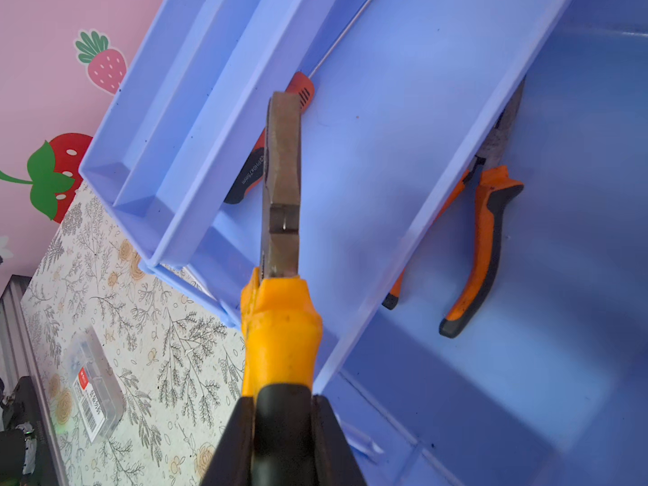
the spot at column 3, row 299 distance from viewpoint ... 489mm
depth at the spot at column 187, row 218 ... 136mm
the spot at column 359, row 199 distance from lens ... 158mm
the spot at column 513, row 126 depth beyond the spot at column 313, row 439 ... 122mm
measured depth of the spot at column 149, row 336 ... 308mm
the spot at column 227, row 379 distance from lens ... 256mm
